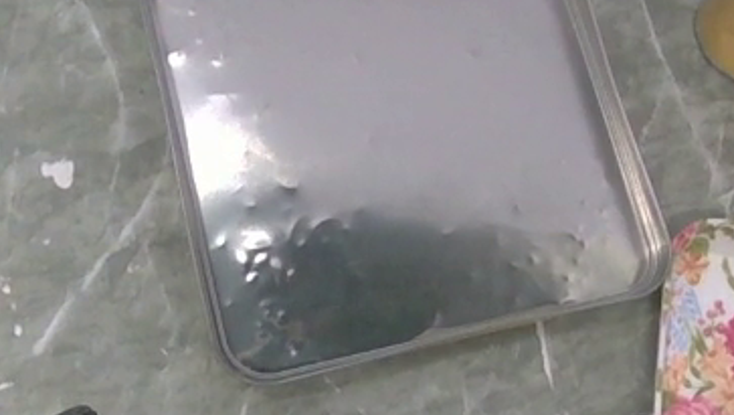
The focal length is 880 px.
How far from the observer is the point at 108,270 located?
0.33 metres

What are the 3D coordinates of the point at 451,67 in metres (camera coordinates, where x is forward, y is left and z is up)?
(0.377, -0.036, 0.057)

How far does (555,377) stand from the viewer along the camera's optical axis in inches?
13.49

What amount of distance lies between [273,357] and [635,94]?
0.640ft

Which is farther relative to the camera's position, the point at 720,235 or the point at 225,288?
the point at 720,235

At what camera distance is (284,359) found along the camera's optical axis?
1.074 feet

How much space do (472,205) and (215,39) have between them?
123mm

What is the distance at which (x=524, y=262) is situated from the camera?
13.90 inches

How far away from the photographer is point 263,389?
326 millimetres

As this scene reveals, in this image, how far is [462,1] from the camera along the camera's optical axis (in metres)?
0.39

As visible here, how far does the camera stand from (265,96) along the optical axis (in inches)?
14.22

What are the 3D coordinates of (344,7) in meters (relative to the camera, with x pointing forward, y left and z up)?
(0.379, 0.009, 0.082)

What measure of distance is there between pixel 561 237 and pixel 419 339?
0.244 ft

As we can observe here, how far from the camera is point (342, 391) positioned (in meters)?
0.33

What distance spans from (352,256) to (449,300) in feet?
0.14

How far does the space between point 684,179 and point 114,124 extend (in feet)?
0.78

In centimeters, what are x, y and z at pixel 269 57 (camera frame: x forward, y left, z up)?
(36.7, 3.9, 5.9)

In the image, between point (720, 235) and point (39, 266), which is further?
point (720, 235)

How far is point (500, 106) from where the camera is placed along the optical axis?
374 mm

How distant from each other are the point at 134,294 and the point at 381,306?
9.4cm
